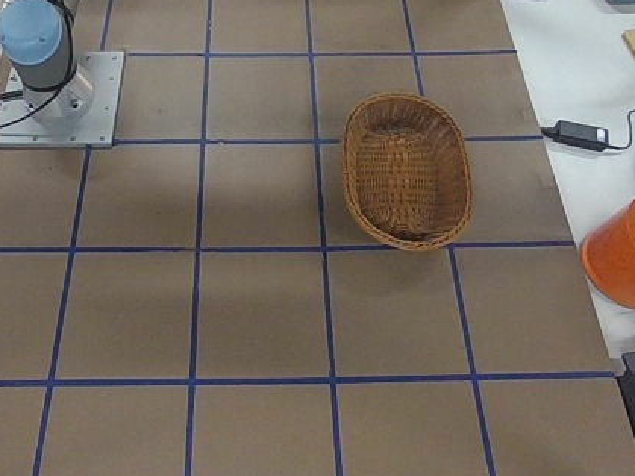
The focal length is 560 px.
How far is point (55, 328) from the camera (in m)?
0.993
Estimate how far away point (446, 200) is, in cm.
107.6
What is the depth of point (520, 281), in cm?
102.8
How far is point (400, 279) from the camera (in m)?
1.030
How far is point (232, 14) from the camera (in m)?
1.360
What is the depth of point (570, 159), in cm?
124.7
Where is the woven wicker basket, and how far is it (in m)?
(406, 156), 1.141 m
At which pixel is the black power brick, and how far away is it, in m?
(563, 131), 1.265 m
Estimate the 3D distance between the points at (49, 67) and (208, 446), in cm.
73.8
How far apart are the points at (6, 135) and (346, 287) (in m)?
0.766
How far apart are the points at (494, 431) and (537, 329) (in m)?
0.196
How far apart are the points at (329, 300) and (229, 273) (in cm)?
19.1
